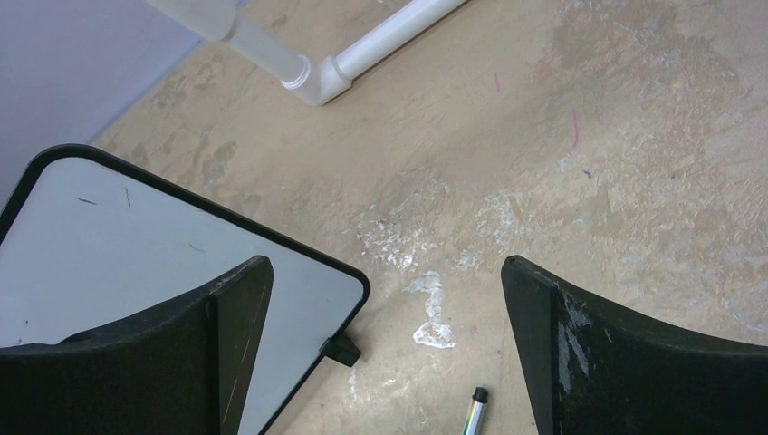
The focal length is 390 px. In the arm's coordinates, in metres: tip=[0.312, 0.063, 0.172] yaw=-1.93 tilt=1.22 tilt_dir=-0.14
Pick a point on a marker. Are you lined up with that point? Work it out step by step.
Marker: at (478, 403)
Spot straight below the gripper: (498, 326)
Gap right in the picture ≈ -0.017 m
Gap up in the picture ≈ -0.050 m
Picture right, in the arm's axes = (cos(yaw), sin(yaw)) = (cos(-1.93), sin(-1.93)) = (-0.352, -0.936)
Picture up, in the arm's axes = (-sin(yaw), cos(yaw)) = (0.936, -0.352)
Move = gap right · picture right + gap up · picture up = -0.017 · (-0.352, -0.936) + (-0.050) · (0.936, -0.352) = (-0.041, 0.034) m
Target = tip + move = (0.312, 0.063) + (-0.041, 0.034) = (0.271, 0.097) m
Length of the move = √((-0.041)² + 0.034²) = 0.053 m
Lined up (within 0.02 m)? 0.053 ≥ 0.02, so no
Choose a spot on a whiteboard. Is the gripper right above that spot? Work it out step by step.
Whiteboard: at (116, 242)
Spot straight below the gripper: (498, 326)
Gap right in the picture ≈ -0.152 m
Gap up in the picture ≈ 0.036 m
Picture right, in the arm's axes = (cos(yaw), sin(yaw)) = (cos(-1.93), sin(-1.93)) = (-0.352, -0.936)
Picture up, in the arm's axes = (-sin(yaw), cos(yaw)) = (0.936, -0.352)
Move = gap right · picture right + gap up · picture up = -0.152 · (-0.352, -0.936) + 0.036 · (0.936, -0.352) = (0.087, 0.130) m
Target = tip + move = (0.312, 0.063) + (0.087, 0.130) = (0.399, 0.193) m
Length of the move = √(0.087² + 0.130²) = 0.156 m
Lined up (within 0.02 m)? 0.156 ≥ 0.02, so no
